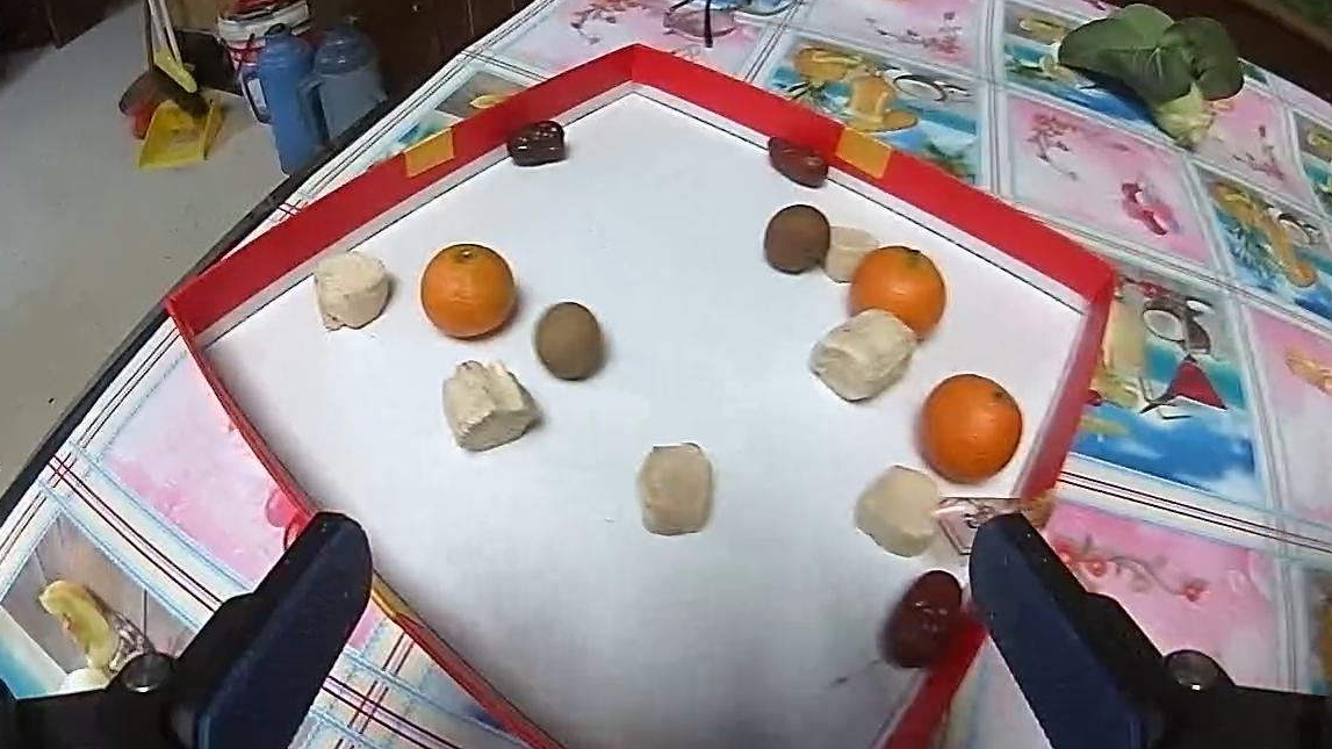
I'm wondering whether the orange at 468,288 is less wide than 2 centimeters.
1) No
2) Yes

1

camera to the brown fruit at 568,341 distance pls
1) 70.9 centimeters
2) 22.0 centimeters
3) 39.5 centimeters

2

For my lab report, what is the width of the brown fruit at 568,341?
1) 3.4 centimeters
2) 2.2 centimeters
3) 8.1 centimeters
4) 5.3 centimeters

2

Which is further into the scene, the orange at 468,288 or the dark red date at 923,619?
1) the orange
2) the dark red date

1

